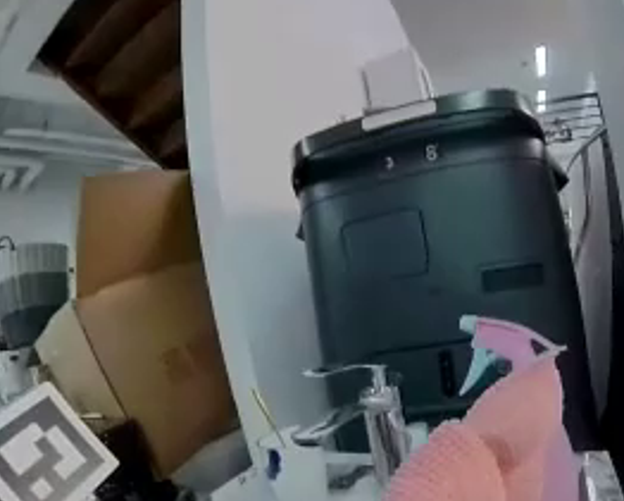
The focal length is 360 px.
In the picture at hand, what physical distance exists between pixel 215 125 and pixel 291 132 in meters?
0.319

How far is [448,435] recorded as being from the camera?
0.091m

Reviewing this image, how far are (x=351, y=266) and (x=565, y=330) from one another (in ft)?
1.391

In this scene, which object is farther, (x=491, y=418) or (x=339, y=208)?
(x=339, y=208)

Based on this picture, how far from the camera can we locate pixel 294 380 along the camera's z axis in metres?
0.894

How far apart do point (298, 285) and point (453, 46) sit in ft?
15.367

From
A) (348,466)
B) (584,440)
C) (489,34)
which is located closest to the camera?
(348,466)

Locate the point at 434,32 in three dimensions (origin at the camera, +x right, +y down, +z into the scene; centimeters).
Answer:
(134.4, -274.4, 418.7)

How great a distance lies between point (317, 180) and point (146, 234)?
1.416 feet

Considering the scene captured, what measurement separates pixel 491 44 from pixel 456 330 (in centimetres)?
503.3

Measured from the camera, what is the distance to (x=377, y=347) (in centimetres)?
65.7

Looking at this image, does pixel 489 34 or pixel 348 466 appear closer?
pixel 348 466

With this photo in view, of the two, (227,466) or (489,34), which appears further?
(489,34)

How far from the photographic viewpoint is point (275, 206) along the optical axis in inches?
39.94

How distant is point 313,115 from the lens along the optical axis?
1.300 meters

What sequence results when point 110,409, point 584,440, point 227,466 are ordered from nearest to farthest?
point 584,440, point 110,409, point 227,466

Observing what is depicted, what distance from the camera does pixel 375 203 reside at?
685 mm

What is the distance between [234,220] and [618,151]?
2.520ft

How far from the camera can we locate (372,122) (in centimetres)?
63.4

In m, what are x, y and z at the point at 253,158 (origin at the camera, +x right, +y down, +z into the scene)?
(-0.153, -0.240, 0.987)

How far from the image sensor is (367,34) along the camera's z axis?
2054 millimetres

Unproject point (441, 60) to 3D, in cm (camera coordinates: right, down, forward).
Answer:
(158.1, -259.7, 458.9)

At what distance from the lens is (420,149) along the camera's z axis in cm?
65.9
